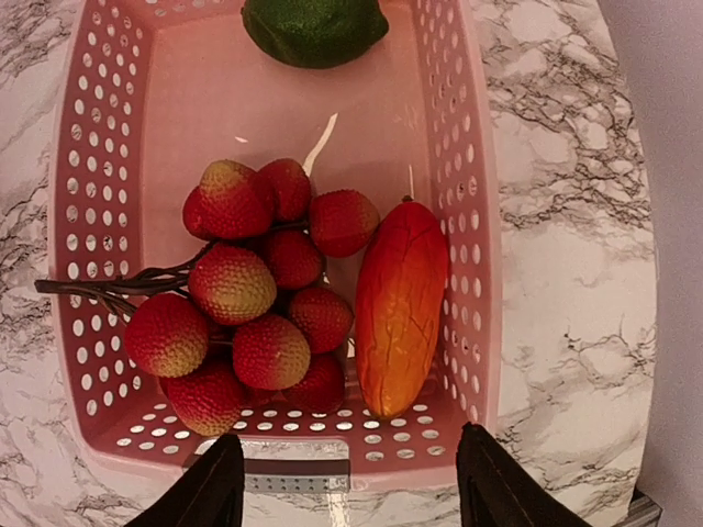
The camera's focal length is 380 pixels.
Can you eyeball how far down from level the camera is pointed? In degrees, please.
Roughly 88°.
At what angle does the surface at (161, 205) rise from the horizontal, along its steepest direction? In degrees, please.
Roughly 0°.
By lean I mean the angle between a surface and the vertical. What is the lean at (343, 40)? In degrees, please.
Roughly 27°.
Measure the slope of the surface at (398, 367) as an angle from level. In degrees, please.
Roughly 7°.
